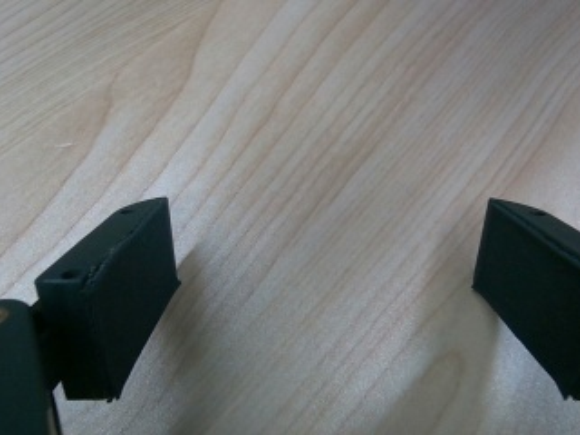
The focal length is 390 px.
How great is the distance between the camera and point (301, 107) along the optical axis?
126mm

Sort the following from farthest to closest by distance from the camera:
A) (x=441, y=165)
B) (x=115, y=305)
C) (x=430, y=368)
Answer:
1. (x=441, y=165)
2. (x=430, y=368)
3. (x=115, y=305)

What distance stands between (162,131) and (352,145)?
2.32 inches

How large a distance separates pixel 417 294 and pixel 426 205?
26 mm

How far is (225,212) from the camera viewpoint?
0.110 metres

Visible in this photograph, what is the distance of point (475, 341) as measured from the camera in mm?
94

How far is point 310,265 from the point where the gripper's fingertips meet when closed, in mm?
15

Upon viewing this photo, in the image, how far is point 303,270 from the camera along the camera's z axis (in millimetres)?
103

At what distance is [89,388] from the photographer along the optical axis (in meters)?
0.064

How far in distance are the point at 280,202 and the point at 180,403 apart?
0.056 metres

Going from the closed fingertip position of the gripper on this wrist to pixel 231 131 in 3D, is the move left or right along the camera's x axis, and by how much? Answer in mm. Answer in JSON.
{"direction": "left", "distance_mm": 30}

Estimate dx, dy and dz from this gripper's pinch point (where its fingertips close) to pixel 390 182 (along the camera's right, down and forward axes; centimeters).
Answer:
(1.8, -1.2, 0.2)

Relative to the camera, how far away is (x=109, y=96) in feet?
0.422

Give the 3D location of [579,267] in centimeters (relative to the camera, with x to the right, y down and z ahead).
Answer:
(4.7, 0.8, 6.3)

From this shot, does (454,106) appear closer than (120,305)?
No

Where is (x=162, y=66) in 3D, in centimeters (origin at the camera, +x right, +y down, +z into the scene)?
(-4.3, -5.2, 13.4)

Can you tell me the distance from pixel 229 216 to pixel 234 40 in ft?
0.227

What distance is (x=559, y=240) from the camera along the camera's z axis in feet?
0.225

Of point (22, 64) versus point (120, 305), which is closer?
point (120, 305)

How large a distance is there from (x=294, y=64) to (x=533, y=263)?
0.097 meters

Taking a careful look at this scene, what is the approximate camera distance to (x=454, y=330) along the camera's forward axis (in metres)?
0.096

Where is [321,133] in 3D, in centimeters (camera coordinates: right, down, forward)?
(1.0, -2.6, 12.2)

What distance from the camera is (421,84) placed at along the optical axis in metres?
0.130

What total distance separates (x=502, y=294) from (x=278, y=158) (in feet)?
0.226

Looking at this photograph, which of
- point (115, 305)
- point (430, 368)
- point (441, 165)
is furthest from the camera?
point (441, 165)

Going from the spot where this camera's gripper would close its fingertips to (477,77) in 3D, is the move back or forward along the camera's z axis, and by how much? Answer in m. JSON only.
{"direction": "forward", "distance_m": 0.020}

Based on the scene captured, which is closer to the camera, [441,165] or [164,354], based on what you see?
[164,354]
